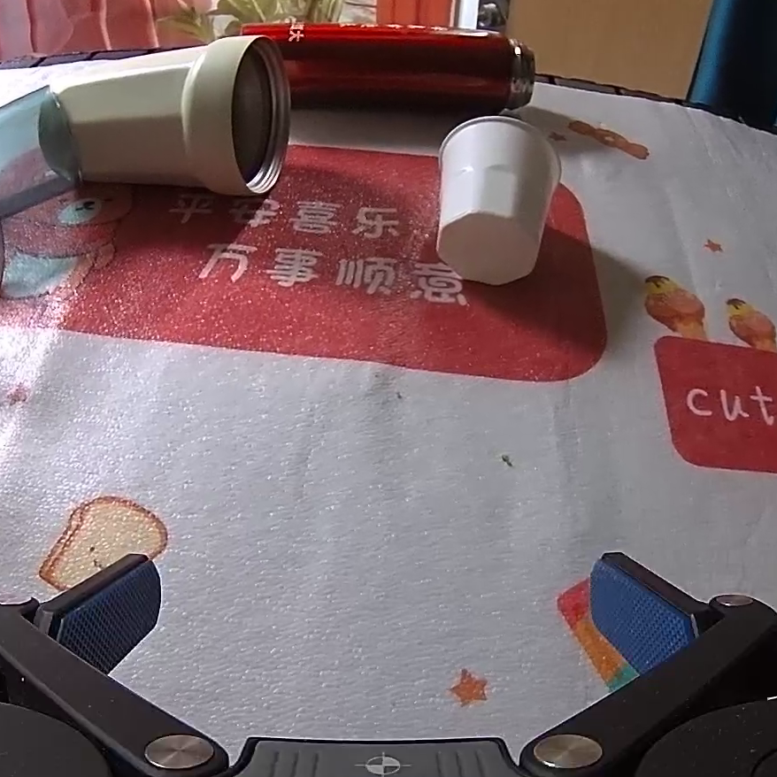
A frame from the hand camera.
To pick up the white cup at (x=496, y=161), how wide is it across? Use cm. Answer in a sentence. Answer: The white cup at (x=496, y=161) has a width of 5.2 cm.
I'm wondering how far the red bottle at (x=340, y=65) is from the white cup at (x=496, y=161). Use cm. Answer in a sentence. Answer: Taking depth into account, the white cup at (x=496, y=161) and the red bottle at (x=340, y=65) are 16.4 cm apart.
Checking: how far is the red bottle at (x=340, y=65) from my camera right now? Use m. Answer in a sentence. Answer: From the viewpoint of this photo, the red bottle at (x=340, y=65) is 0.389 m away.
